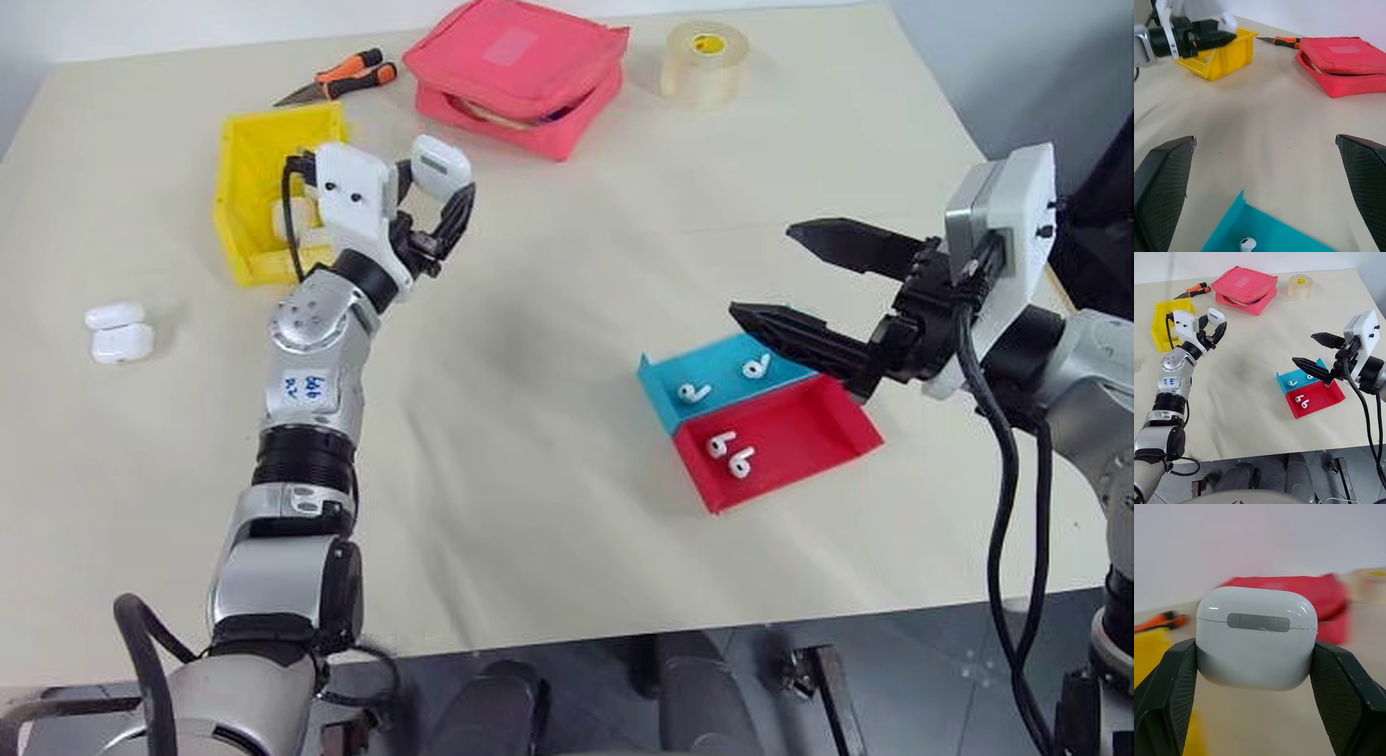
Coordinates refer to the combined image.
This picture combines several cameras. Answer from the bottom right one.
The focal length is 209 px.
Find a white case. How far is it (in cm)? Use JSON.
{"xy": [1257, 637], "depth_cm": 8.6}
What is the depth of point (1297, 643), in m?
0.085
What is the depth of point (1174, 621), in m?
0.387
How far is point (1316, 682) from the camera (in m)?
0.090
